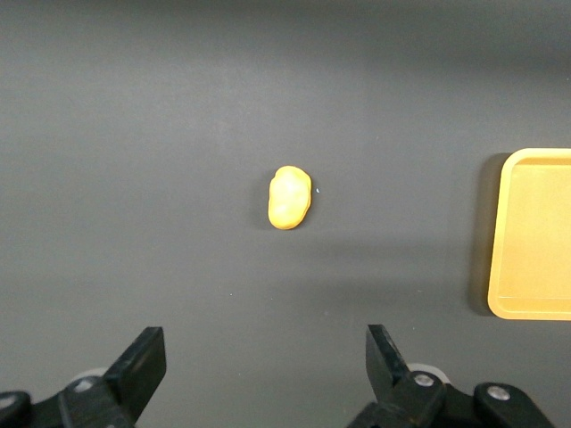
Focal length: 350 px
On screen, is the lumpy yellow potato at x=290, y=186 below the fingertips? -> No.
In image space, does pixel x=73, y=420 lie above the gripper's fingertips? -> No.
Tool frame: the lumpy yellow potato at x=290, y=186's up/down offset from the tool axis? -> Move 3.0 inches up.
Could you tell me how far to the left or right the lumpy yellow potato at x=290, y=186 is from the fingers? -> Just about 0.5 inches to the right.
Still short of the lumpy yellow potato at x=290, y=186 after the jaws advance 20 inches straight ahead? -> no
